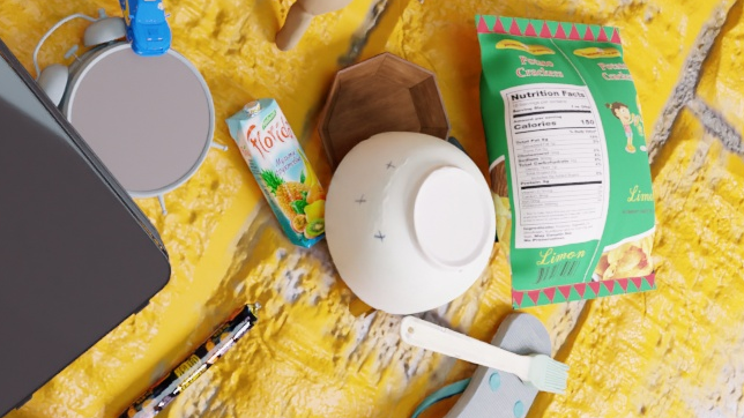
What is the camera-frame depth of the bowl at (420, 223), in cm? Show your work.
Opposite edges: (409, 132), (409, 315)
Real span parallel to the image plane ≈ 14.9 cm
Span in pixels = 315 − 132 = 183 px
Focal length ≈ 1060 px
Distance from the camera = focal length × real span / span in pixels = 1060 × 14.9 / 183 = 86.3 cm
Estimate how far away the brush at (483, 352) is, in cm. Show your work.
Opposite edges: (400, 326), (567, 380)
Real span parallel to the image plane ≈ 15.5 cm
Span in pixels = √((567 − 400)² + (380 − 326)²) = 176 px
Distance from the camera = focal length × real span / span in pixels = 1060 × 15.5 / 176 = 93.4 cm
